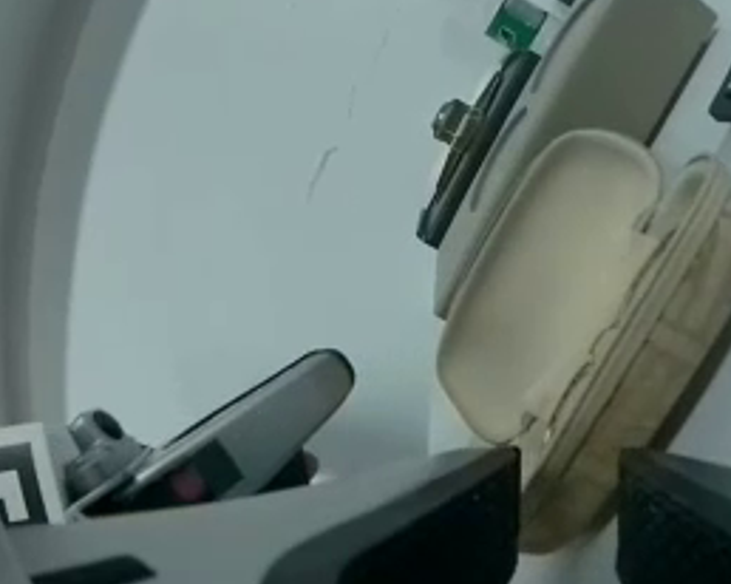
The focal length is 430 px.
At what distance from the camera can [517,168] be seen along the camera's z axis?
217mm

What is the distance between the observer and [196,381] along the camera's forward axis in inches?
30.47

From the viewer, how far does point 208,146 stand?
2.036 ft

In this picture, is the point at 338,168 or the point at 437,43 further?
the point at 338,168

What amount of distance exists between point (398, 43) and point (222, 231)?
0.356 meters

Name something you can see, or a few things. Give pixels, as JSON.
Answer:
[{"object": "lid", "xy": [545, 279]}]

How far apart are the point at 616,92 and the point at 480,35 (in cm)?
38.9

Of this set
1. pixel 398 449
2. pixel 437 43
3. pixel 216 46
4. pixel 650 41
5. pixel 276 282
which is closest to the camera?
pixel 650 41

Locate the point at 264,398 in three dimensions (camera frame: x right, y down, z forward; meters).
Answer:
(-0.042, 0.043, 0.191)

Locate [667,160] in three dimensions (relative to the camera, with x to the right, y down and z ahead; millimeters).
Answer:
(147, -67, 173)

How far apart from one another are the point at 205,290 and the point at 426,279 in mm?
335

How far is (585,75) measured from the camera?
18.5 cm

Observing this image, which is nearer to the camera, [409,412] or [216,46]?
[216,46]

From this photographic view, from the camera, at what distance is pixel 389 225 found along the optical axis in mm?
619

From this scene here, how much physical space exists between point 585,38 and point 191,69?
0.563 metres

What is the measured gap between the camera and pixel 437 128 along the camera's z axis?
0.497 metres

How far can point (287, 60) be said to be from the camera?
0.560 metres

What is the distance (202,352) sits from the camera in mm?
749
